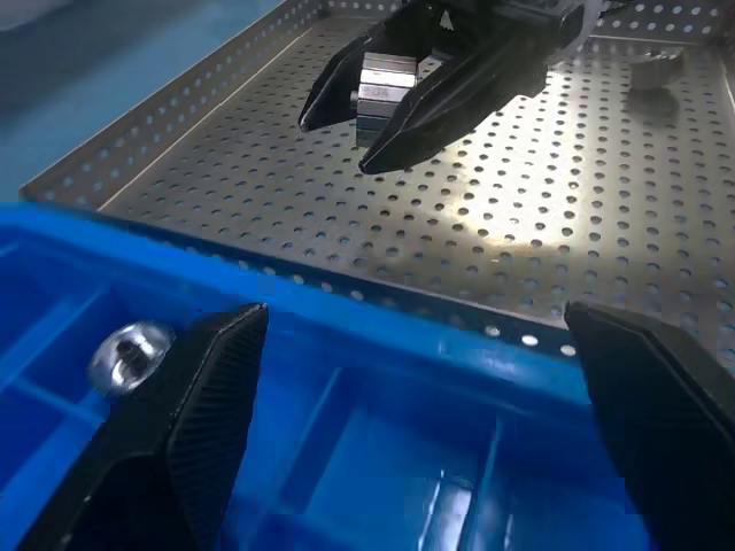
Operator: quick q: the spot at (686, 319) under 5 in from the cam?
Robot: No.
Operator: Give me the range from the camera to the spot at (318, 439). In inches, please. Digits only.
Robot: 6.2
Operator: I want the one farther from the camera, the spot at (496, 428) or the spot at (215, 378).
Robot: spot at (496, 428)
Operator: How far away does the spot at (333, 155) sit from the point where this was shot (inches)? Digits only.
Robot: 12.8
